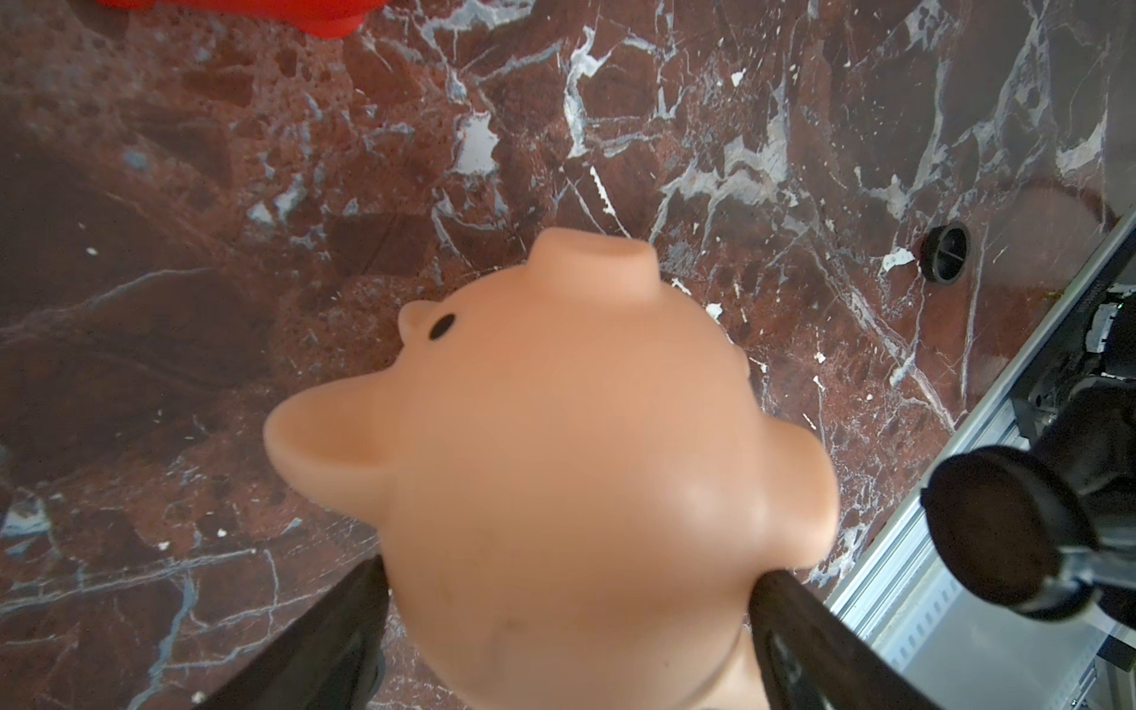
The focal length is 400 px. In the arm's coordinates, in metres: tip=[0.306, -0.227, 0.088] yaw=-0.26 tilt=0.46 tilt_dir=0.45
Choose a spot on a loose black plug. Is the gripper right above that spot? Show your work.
Loose black plug: at (944, 252)
Where the gripper would land: (500, 451)
Gap right in the picture ~ 0.269 m
Gap up in the picture ~ 0.081 m
Picture right, in the arm's axes = (cos(yaw), sin(yaw)) = (cos(-0.26), sin(-0.26)) = (0.966, -0.257)
Picture up, in the arm's axes = (-sin(yaw), cos(yaw)) = (0.257, 0.966)
Move = gap right * picture right + gap up * picture up = 0.269 * (0.966, -0.257) + 0.081 * (0.257, 0.966) = (0.281, 0.009) m
Target = tip + move = (0.306, -0.227) + (0.281, 0.009) = (0.587, -0.218) m
Length of the move = sqrt(0.281**2 + 0.009**2) = 0.281 m
Lined up (within 0.02 m)? 0.281 >= 0.02, so no
